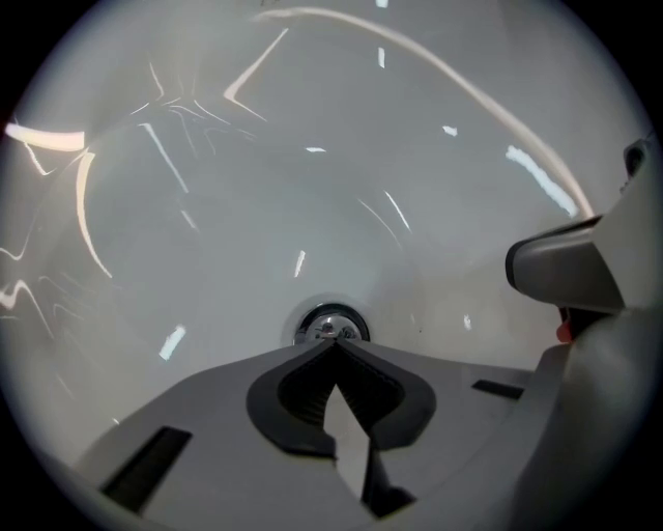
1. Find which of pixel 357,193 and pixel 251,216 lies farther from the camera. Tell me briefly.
That's pixel 357,193.
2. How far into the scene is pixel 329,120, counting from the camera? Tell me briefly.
About 14.4 centimetres.
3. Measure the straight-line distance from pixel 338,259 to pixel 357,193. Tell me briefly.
roughly 7.7 centimetres
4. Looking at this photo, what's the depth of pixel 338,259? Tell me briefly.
About 14.6 centimetres.
